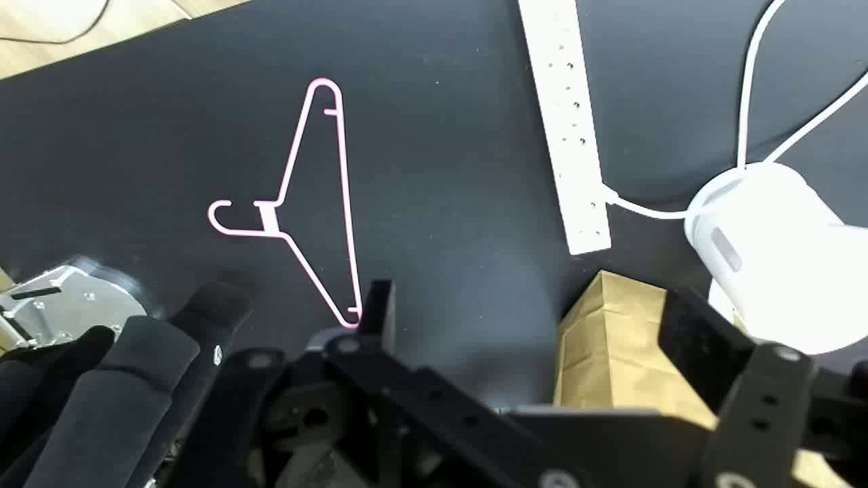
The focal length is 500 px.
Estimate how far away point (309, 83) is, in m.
0.571
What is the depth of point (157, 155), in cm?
64.5
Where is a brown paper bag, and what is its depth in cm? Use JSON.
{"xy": [609, 339], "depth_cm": 58.4}
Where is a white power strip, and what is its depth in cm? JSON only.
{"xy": [569, 129], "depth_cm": 55.0}
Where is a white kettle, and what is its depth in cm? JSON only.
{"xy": [773, 272], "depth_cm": 47.9}
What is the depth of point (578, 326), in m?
0.649
